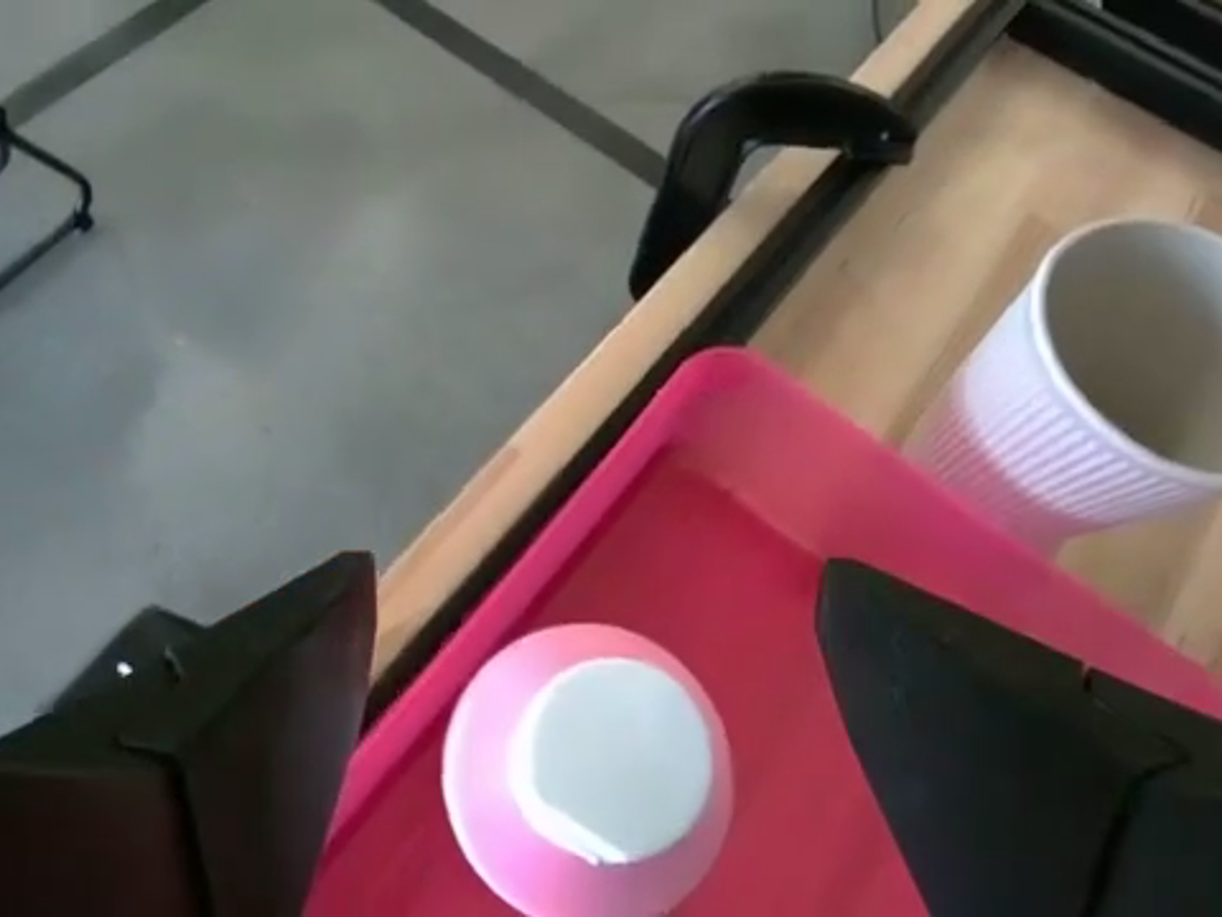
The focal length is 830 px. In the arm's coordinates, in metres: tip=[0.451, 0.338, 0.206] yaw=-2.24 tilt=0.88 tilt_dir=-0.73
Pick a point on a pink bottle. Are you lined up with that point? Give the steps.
Pink bottle: pixel (591, 767)
Spot straight below the gripper: (593, 635)
Offset right in the picture ≈ -0.001 m
Offset up in the picture ≈ -0.018 m
Picture right, in the arm's axes = (cos(yaw), sin(yaw)) = (cos(-2.24), sin(-2.24)) = (-0.620, -0.784)
Picture up, in the arm's axes = (-sin(yaw), cos(yaw)) = (0.784, -0.620)
Move = offset right * picture right + offset up * picture up = -0.001 * (-0.620, -0.784) + (-0.018) * (0.784, -0.620) = (-0.013, 0.012) m
New position = tip + move = (0.451, 0.338) + (-0.013, 0.012) = (0.438, 0.350) m
Length of the move = sqrt((-0.013)^2 + 0.012^2) = 0.018 m
Lined up (within 0.02 m)? 0.018 < 0.02, so yes
